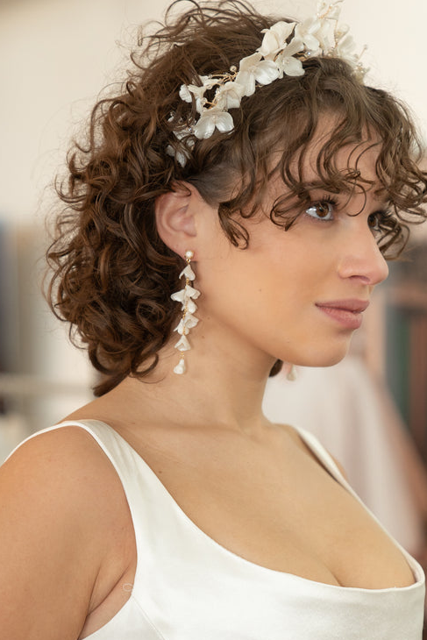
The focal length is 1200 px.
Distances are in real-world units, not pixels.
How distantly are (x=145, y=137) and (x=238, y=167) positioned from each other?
0.35ft

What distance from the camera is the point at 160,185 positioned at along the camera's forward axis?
4.00 feet

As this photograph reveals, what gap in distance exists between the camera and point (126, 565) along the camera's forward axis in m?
1.10

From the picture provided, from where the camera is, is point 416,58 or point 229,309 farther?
point 416,58

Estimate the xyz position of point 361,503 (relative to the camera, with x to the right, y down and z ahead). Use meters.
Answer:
(0.17, 0.22, 1.40)

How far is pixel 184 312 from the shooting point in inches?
49.3

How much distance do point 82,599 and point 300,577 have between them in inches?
8.4

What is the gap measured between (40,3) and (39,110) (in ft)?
1.19

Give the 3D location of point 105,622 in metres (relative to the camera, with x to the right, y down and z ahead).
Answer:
(-0.10, 0.28, 1.08)

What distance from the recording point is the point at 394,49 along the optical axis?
3.05 metres

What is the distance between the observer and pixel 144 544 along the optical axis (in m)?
1.09

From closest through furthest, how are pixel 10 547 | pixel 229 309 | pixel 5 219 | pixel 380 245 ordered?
1. pixel 10 547
2. pixel 229 309
3. pixel 380 245
4. pixel 5 219

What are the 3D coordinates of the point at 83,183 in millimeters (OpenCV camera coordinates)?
(-143, -150, 1338)

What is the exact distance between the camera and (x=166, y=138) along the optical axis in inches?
48.2

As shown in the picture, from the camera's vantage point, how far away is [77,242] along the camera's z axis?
1319 millimetres

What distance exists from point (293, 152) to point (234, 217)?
84mm

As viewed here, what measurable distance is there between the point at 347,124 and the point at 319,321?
0.20m

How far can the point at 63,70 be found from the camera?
400 centimetres

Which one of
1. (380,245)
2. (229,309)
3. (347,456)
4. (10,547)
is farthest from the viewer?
(347,456)

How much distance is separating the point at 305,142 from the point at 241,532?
386 millimetres

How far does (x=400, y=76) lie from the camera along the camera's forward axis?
10.0ft

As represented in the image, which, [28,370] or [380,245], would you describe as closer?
[380,245]

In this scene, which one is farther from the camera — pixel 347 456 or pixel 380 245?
pixel 347 456
